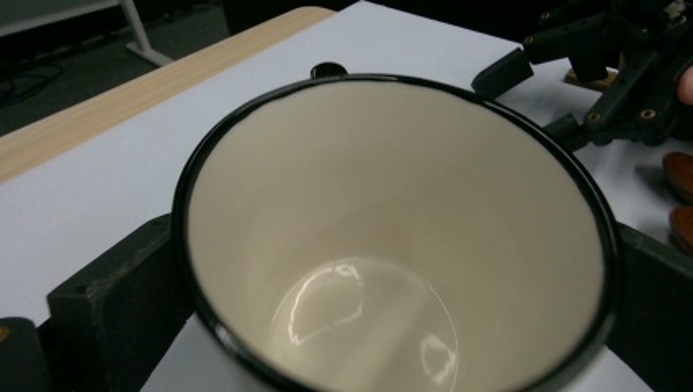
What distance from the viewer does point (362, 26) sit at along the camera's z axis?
0.368 meters

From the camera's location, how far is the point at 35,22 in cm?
139.2

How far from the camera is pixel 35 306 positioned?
0.504ft

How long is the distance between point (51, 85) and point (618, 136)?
1.977 metres

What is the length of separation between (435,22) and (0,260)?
0.401 m

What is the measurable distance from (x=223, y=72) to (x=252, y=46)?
3.84 inches

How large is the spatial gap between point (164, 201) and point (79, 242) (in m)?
0.044

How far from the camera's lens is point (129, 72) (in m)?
1.589

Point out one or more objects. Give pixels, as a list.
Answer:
- empty mug [391, 244]

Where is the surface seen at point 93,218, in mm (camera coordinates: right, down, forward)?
(-135, 12, 188)

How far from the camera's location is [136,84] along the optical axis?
0.320 m

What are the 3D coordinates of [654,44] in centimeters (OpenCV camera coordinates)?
(15.7, -7.7, 17.9)

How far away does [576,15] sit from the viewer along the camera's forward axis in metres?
0.231

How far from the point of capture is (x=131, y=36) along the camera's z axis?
1832mm

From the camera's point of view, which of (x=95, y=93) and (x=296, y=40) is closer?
(x=296, y=40)

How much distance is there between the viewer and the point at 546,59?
9.70 inches

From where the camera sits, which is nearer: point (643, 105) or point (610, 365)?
point (610, 365)
